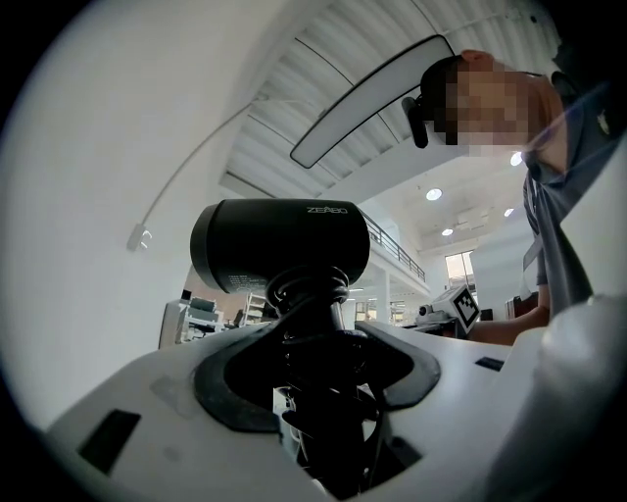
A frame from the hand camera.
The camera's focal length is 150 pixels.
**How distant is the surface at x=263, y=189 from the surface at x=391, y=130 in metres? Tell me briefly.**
Estimated: 1.58 m.

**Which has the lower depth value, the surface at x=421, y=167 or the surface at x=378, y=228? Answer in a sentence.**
The surface at x=421, y=167 is the nearer one.

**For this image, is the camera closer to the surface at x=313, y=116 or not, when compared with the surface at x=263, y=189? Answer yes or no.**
Yes

